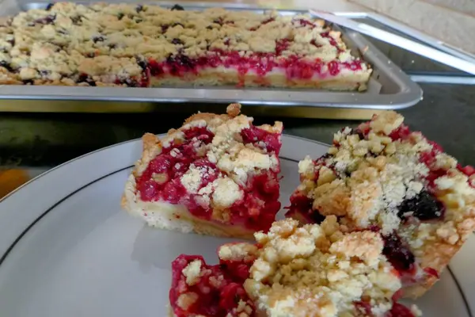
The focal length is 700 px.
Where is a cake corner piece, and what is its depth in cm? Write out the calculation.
Position in the image: (209, 177)
Edge pixels: (123, 194), (279, 161)
Size in pixels = sqrt((279 - 123)**2 + (194 - 161)**2) = 159 px
Actual size ~ 7.5 cm
Distance from the camera = focal length * actual size / size in pixels = 700 * 7.5 / 159 = 33.0 cm
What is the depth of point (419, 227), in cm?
30.1
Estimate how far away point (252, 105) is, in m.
0.388
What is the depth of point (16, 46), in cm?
43.6
